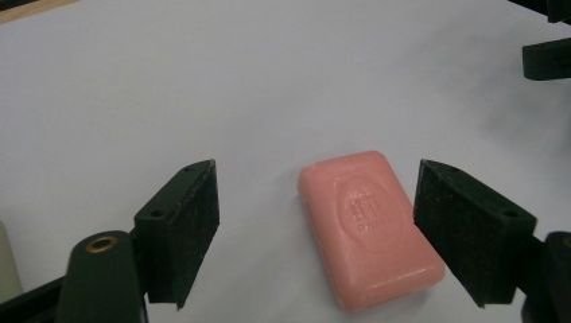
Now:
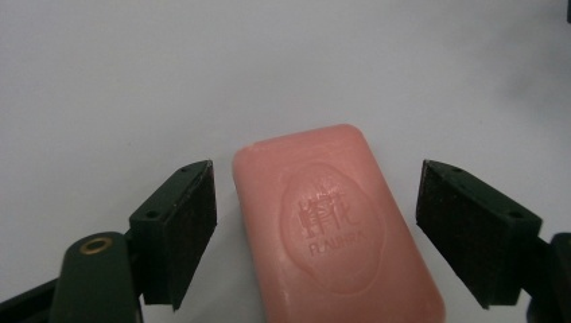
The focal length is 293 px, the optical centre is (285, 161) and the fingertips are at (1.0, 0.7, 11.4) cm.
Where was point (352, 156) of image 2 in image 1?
[380, 171]
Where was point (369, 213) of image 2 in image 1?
[394, 207]
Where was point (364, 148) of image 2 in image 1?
[387, 166]
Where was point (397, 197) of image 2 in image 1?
[410, 197]
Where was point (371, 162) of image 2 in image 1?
[392, 175]
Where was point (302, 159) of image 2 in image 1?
[347, 173]
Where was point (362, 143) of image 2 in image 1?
[386, 163]
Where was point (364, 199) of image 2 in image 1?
[389, 198]
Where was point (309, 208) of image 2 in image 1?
[355, 203]
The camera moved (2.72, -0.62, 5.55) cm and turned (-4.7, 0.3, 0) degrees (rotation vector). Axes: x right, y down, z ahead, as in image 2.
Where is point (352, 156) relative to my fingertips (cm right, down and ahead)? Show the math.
Match in image 1: (380, 171)
Lens distortion: small
Without the rotation = (380, 171) rotated by (4.7, -0.3, 0) degrees = (378, 147)
Shift in x = 378 - 352 = 26 px
Pixels from centre = 378 - 285 = 93 px
Depth = (focal length * move right - pixels from centre * move ahead) / shift = (293 * 2.72 - 93 * 5.55) / 26 = (796.96 - 516.15) / 26 = 280.81 / 26 = 10.8 cm
Right of the camera = (x - centre x) * depth / focal length = (352 - 285) * 10.8 / 293 = 2.5 cm
Down from the camera = (y - centre y) * depth / focal length = (156 - 161) * 10.8 / 293 = -0.2 cm
From the fingertips = (right, down, depth) - fingertips = (2.5, -0.2, 10.8) - (1.0, 0.7, 11.4) = (1.5, -0.9, -0.6) cm
Is that point where the fingertips would close? maybe
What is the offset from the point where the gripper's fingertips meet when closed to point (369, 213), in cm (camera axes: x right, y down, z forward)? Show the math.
Match in image 1: (394, 207)
Lens distortion: small
Without the rotation = (394, 207) rotated by (4.7, -0.3, 0) degrees = (391, 183)
Shift in y = 183 - 213 = -30 px
Pixels from centre = 183 - 161 = 22 px
Depth = (focal length * move down - pixels from centre * move ahead) / shift = (293 * (-0.62) - 22 * 5.55) / (-30) = (-181.66 - 122.1) / (-30) = -303.76 / (-30) = 10.1 cm
Right of the camera = (x - centre x) * depth / focal length = (369 - 285) * 10.1 / 293 = 2.9 cm
Down from the camera = (y - centre y) * depth / focal length = (213 - 161) * 10.1 / 293 = 1.8 cm
From the fingertips = (right, down, depth) - fingertips = (2.9, 1.8, 10.1) - (1.0, 0.7, 11.4) = (1.9, 1.1, -1.3) cm
Is that point where the fingertips would close? yes
